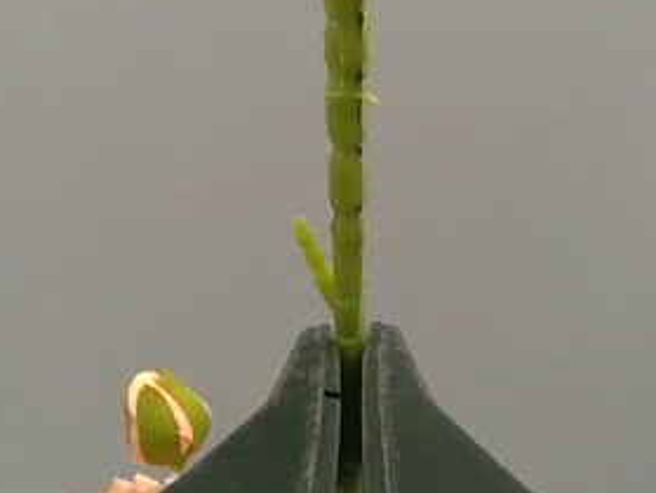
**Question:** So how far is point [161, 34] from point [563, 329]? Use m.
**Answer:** 0.317 m.

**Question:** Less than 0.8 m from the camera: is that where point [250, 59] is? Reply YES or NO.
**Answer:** YES.

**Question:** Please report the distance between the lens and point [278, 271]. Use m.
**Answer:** 0.591 m.

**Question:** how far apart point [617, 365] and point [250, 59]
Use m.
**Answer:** 0.311 m.

